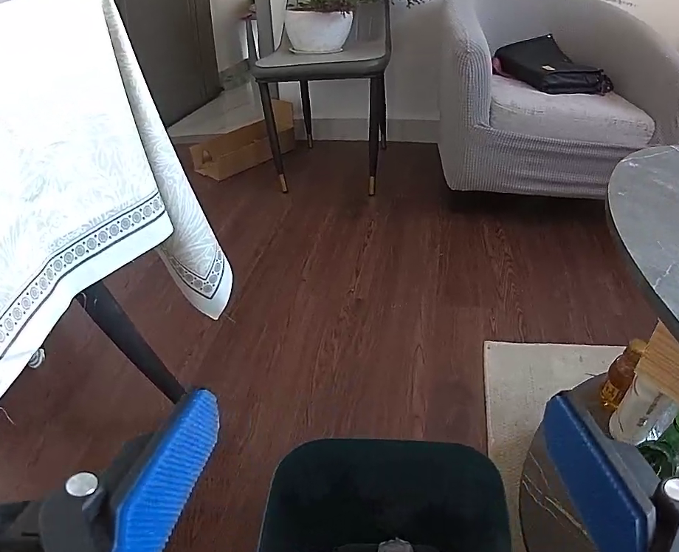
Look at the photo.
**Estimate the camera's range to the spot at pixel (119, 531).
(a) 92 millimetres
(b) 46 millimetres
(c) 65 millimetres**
c

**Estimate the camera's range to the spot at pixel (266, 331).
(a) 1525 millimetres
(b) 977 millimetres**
b

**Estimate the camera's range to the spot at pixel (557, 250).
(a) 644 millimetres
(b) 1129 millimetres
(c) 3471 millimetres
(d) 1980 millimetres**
b

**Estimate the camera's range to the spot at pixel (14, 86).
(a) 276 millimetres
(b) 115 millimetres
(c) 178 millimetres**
a

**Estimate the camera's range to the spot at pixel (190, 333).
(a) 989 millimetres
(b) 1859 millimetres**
a

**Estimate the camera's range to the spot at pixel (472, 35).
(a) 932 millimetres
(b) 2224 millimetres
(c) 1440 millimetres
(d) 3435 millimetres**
a

